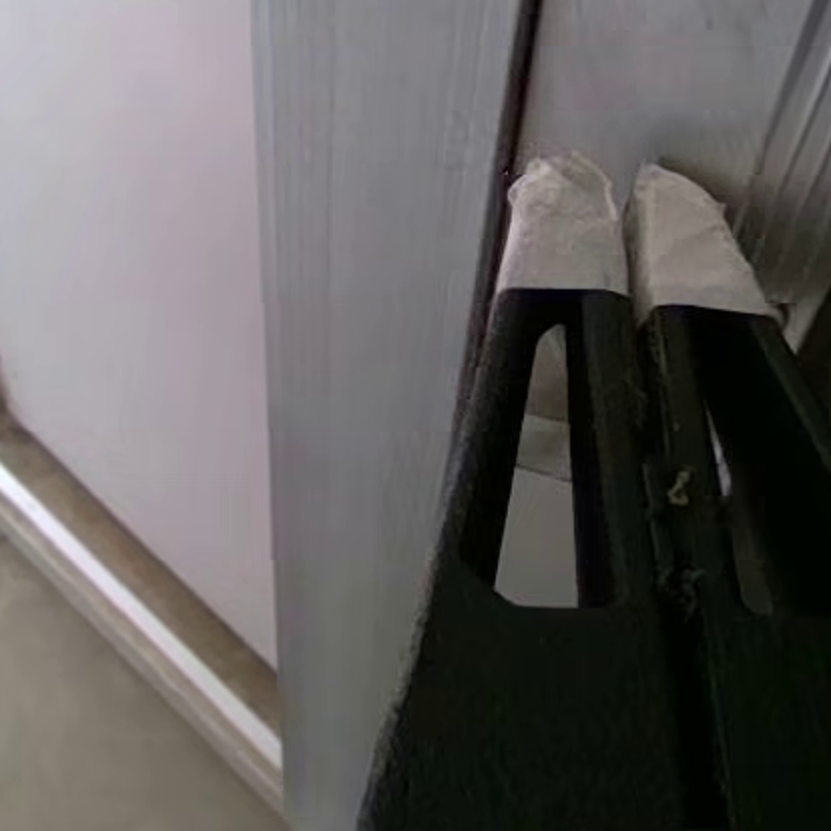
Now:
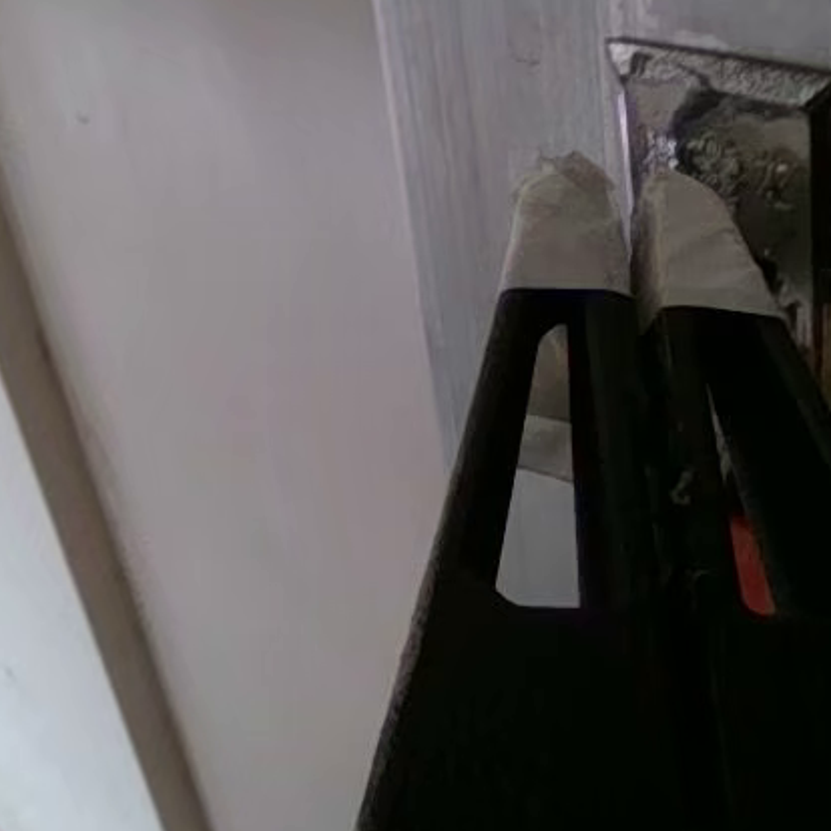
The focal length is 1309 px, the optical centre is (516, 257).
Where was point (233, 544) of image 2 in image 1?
out of view
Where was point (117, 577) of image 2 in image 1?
out of view
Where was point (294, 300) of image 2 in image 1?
out of view
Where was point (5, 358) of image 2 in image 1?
out of view
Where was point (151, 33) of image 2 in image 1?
out of view
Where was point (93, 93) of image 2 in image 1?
out of view
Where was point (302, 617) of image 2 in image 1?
out of view
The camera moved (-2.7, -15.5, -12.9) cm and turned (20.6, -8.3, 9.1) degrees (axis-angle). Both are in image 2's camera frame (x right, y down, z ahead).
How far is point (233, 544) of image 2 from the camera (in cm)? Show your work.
In image 1: out of view, so can't triangulate
Estimated depth ~ 79.8 cm
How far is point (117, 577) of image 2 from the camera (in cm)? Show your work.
In image 1: out of view, so can't triangulate
Estimated depth ~ 97.5 cm
